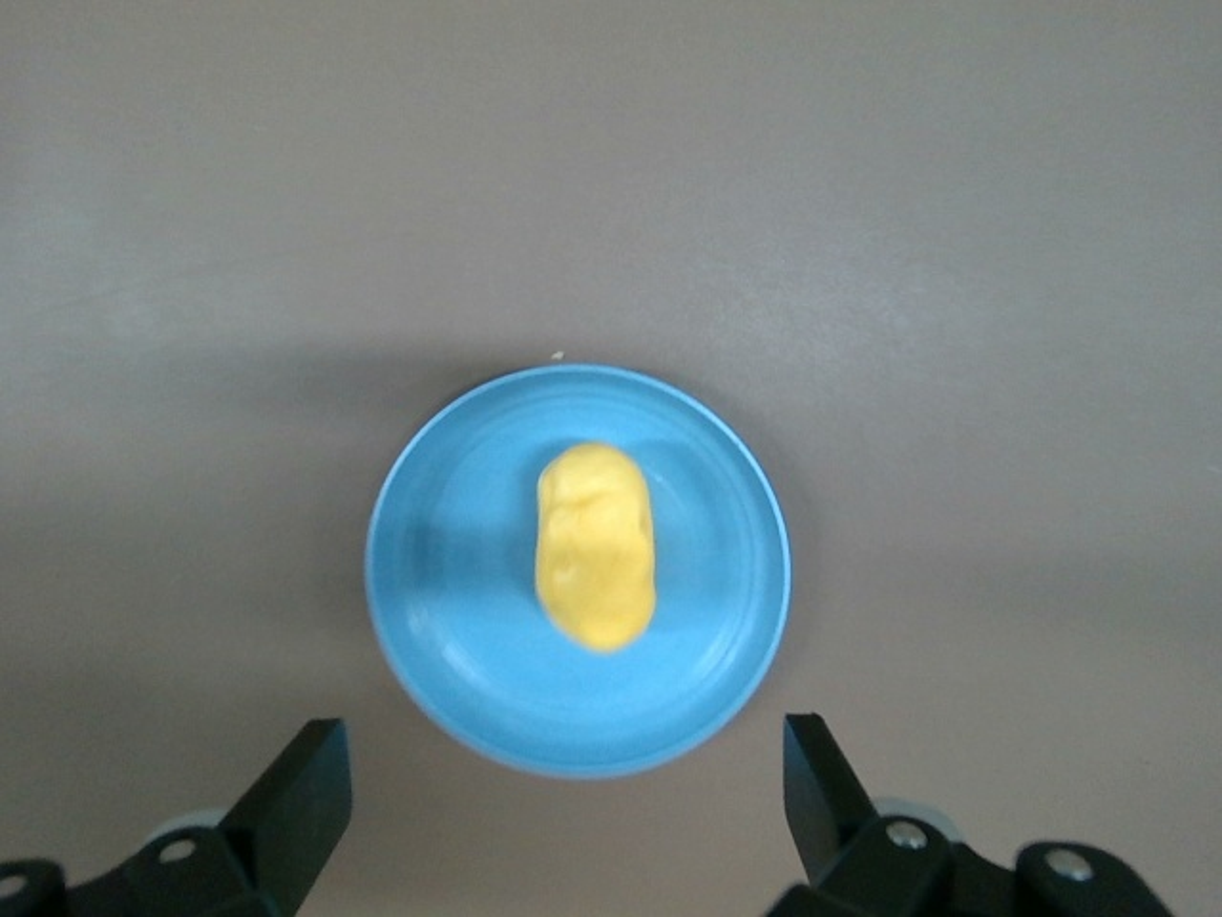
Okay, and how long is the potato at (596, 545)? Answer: About 92 millimetres.
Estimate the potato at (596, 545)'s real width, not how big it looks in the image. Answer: About 51 millimetres.
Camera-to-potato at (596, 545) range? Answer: About 316 millimetres.
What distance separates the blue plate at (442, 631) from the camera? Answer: About 365 millimetres.
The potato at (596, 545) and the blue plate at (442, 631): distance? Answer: About 104 millimetres.
